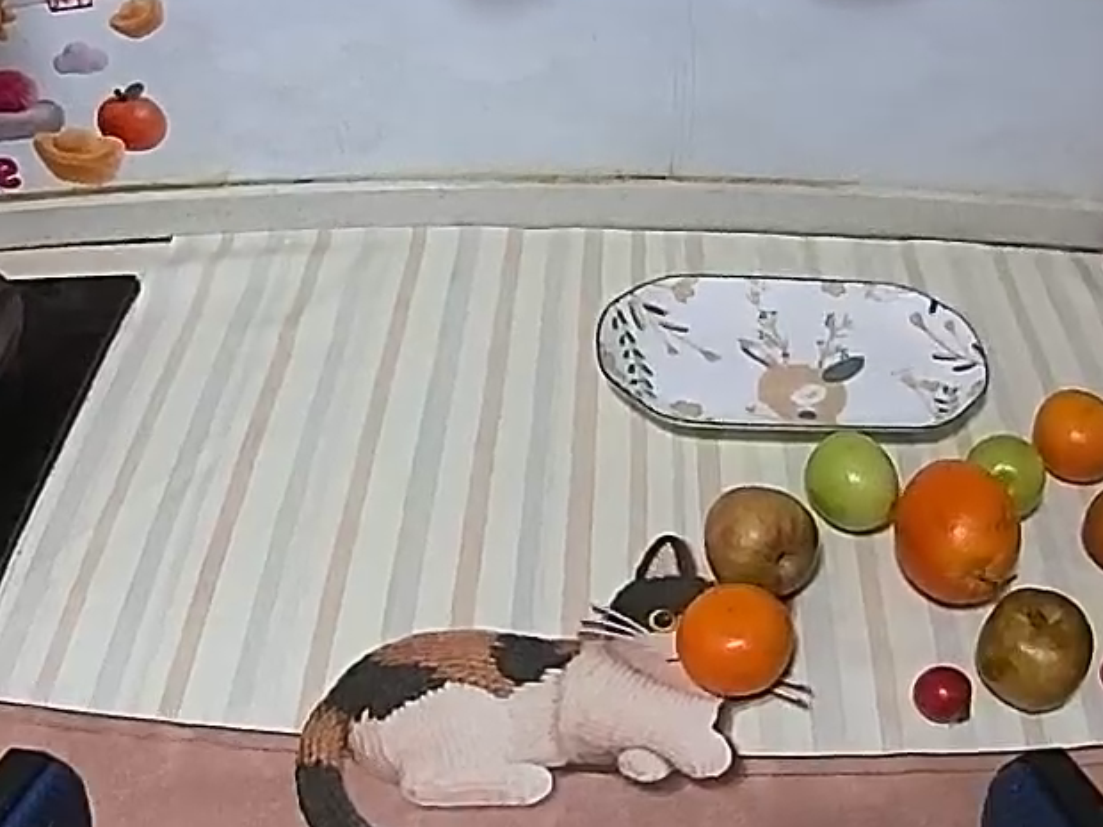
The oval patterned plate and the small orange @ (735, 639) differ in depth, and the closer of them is the small orange.
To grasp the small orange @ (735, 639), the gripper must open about sixty-three millimetres.
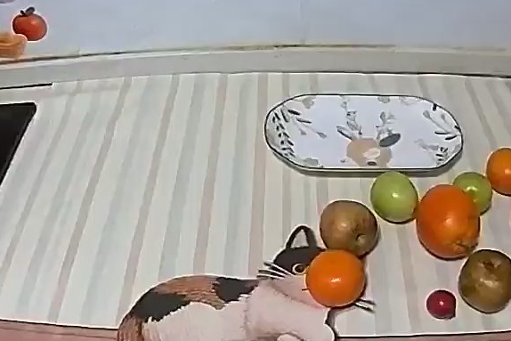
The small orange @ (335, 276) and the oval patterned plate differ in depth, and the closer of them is the small orange.
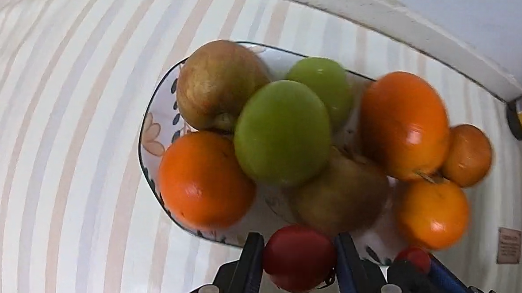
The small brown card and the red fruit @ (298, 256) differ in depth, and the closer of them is the red fruit.
